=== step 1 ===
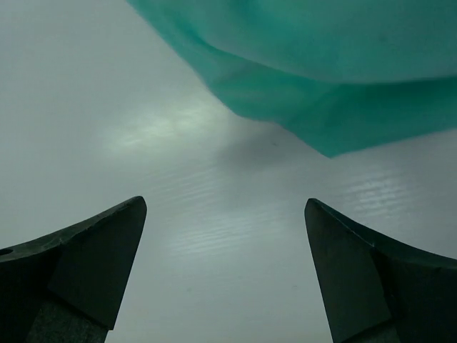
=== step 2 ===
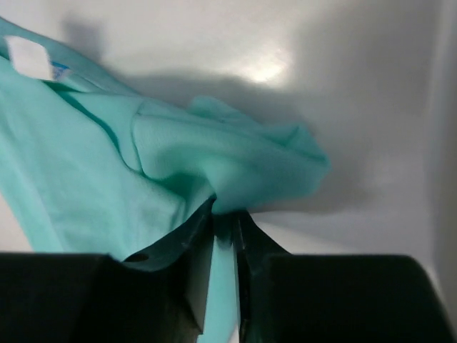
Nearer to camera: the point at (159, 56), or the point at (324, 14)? point at (324, 14)
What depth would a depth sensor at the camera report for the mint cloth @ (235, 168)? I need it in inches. 4.9
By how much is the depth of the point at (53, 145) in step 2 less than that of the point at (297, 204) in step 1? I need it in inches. 2.5
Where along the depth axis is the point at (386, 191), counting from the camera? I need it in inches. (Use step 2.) 4.5
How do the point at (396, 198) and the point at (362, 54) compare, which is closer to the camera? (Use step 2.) point at (362, 54)
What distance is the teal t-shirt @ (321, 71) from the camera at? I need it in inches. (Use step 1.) 7.8
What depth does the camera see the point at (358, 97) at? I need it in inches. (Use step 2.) 4.0
